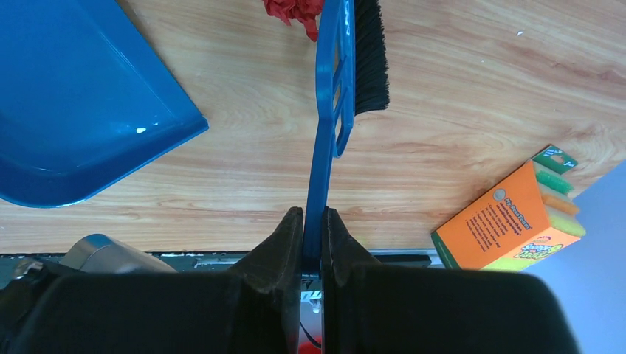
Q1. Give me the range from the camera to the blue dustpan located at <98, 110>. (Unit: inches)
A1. 7.5

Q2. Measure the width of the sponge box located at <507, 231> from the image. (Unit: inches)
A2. 4.7

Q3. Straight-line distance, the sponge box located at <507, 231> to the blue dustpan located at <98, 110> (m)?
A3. 0.360

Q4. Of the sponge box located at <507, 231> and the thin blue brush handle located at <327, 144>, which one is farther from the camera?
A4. sponge box

